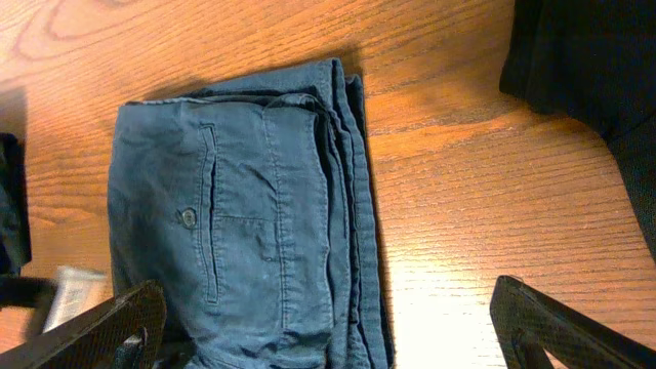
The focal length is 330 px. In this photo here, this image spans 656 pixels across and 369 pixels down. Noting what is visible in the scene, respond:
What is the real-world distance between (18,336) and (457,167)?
1.964 ft

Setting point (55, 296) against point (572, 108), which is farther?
point (55, 296)

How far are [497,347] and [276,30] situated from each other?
275mm

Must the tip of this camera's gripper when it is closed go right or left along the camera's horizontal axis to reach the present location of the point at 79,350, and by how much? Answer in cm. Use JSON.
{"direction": "left", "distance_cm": 4.7}

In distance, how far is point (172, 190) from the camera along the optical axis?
0.939 ft

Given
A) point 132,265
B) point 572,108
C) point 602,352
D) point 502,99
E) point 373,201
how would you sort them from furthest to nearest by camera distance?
point 132,265
point 373,201
point 502,99
point 572,108
point 602,352

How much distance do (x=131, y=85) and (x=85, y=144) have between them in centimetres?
10.3

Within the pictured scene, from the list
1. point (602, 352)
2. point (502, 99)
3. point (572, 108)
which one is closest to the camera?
point (602, 352)

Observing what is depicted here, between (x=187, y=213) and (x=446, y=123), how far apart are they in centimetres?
21.5

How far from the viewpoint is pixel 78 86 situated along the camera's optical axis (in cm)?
39.5

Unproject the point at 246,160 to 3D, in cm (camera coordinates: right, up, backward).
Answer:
(-6.0, 1.7, -25.3)

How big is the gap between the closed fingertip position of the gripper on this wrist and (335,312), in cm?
15.0

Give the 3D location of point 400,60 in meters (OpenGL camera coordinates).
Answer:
(0.051, 0.083, -0.225)

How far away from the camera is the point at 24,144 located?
1.481 ft

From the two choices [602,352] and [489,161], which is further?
[489,161]

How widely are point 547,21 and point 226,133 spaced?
0.716 ft

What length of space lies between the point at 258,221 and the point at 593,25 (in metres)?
0.231

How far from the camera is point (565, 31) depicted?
172 mm

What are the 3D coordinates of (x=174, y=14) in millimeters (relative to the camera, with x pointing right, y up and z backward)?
(-146, 164, -321)

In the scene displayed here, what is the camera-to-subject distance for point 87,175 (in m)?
0.385

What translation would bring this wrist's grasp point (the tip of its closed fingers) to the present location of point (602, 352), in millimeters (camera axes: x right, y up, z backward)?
(50, 5, 36)

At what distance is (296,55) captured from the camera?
26.0cm

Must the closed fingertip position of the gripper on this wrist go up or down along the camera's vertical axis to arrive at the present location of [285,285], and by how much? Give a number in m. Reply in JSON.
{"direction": "down", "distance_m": 0.041}

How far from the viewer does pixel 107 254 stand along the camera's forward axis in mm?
368

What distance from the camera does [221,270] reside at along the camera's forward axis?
266 mm

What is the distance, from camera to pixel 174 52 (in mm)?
321
